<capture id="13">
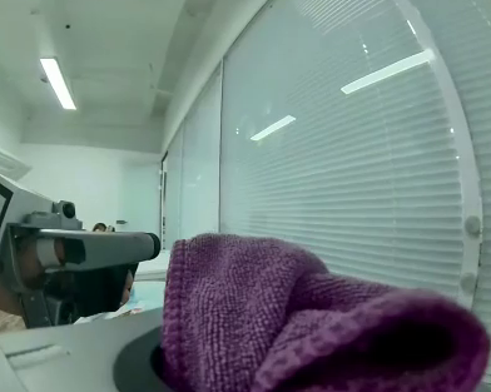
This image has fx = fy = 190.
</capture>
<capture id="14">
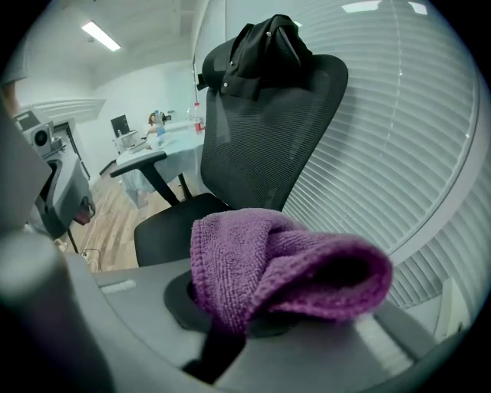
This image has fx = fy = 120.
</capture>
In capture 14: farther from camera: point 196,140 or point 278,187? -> Point 196,140
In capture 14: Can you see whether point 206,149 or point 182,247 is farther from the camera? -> Point 206,149
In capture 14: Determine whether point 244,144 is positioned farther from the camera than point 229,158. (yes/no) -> No
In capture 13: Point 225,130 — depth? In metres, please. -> ~1.18 metres
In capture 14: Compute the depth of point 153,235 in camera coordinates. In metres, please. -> ~0.41 metres
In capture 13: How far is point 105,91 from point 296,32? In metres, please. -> ~3.72 metres
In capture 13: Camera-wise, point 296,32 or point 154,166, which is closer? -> Point 296,32
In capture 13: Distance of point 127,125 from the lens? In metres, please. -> ~3.54 metres
